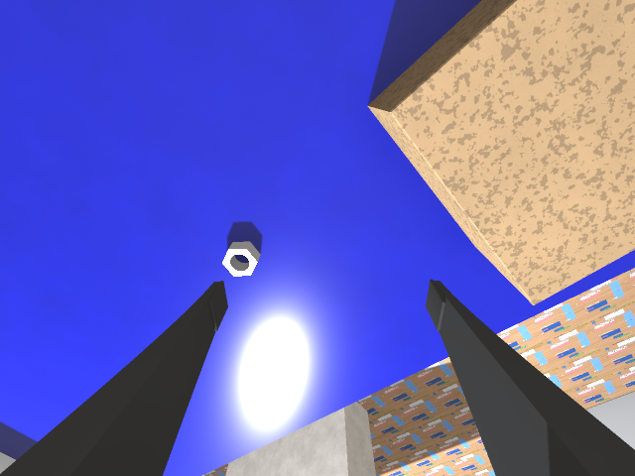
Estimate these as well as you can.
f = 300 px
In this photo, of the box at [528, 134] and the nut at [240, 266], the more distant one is the nut.
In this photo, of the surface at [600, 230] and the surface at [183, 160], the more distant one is the surface at [183, 160].
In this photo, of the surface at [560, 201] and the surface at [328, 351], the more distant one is the surface at [328, 351].
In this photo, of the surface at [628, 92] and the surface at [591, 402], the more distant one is the surface at [591, 402].
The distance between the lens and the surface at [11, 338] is 38.9 cm.
